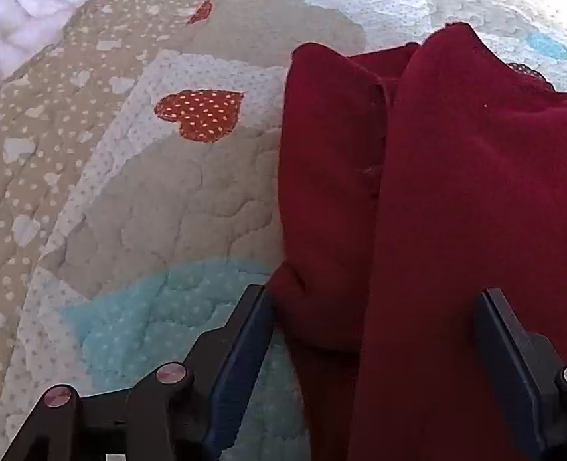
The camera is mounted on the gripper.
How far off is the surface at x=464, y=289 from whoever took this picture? Depth: 12.2 centimetres.
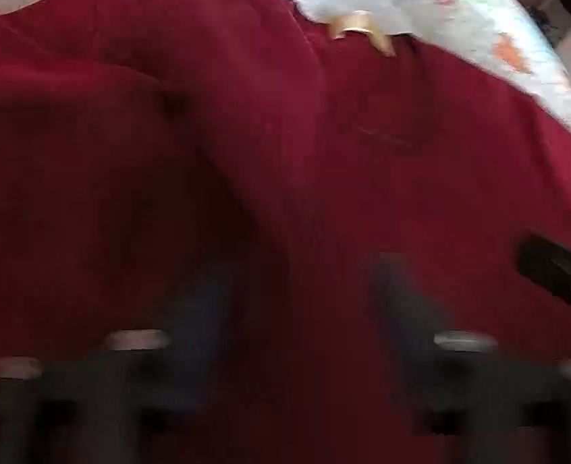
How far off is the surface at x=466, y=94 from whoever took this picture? Depth: 25.3 centimetres.
